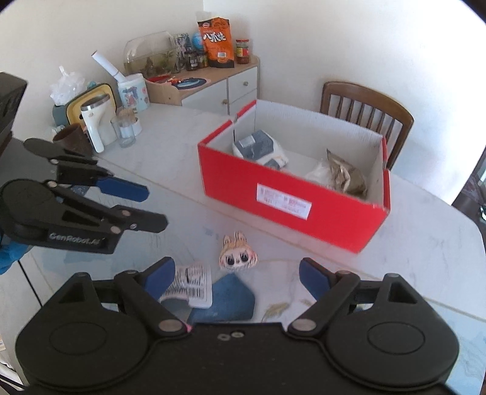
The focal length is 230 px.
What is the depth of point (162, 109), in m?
0.671
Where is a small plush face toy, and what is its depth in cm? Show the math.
Position in the image: (237, 255)
Endpoints: (220, 255), (251, 248)
Span in the image = √((251 - 220)² + (255 - 248)²) = 32 px
Real span ≈ 4.2 cm
Distance = focal length · real span / span in the image = 230 · 4.2 / 32 = 30.2 cm
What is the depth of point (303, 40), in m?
0.813
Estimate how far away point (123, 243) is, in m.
0.333
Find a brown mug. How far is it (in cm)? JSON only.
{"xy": [71, 137], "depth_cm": 42.0}
